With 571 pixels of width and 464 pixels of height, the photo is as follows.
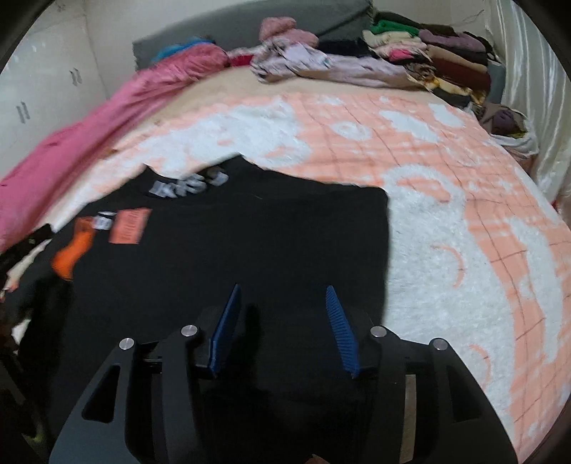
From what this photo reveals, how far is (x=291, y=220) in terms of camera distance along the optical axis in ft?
0.549

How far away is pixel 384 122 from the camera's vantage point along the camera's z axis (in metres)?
0.308

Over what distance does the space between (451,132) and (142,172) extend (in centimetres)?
51.3

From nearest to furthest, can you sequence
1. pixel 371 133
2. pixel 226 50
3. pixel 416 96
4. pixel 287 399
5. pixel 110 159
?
pixel 287 399 < pixel 371 133 < pixel 110 159 < pixel 416 96 < pixel 226 50

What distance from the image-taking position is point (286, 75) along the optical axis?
0.599 m

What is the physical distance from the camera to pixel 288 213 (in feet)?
0.562

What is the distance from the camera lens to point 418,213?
0.172m

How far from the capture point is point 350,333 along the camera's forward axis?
76 mm

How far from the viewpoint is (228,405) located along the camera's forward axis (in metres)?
0.086

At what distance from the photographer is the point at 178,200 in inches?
8.06

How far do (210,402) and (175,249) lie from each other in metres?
0.121

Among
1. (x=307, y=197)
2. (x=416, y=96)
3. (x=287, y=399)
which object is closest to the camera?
(x=287, y=399)

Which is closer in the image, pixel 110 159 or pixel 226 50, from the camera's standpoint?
pixel 110 159

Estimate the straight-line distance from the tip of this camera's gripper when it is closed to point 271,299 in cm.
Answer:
1.1

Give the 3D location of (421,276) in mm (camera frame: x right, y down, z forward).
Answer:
(101, 31, 135)

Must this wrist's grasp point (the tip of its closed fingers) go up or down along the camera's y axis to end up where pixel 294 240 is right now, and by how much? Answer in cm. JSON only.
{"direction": "up", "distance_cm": 3.2}

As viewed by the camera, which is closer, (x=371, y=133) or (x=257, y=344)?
(x=257, y=344)

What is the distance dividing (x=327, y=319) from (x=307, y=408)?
5.3 centimetres

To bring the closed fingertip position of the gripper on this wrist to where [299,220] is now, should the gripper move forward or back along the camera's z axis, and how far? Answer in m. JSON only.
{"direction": "forward", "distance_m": 0.037}

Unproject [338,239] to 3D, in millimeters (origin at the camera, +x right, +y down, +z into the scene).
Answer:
(39, 4, 151)

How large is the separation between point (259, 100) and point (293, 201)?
37.2cm

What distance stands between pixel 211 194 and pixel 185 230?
0.148ft

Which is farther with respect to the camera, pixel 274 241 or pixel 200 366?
pixel 274 241

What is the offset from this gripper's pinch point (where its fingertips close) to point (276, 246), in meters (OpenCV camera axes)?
(-0.006, -0.028, 0.027)

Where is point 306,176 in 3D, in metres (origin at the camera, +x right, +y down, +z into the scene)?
(0.023, -0.060, 0.221)

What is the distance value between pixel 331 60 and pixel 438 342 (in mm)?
915

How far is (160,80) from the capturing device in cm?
70.3
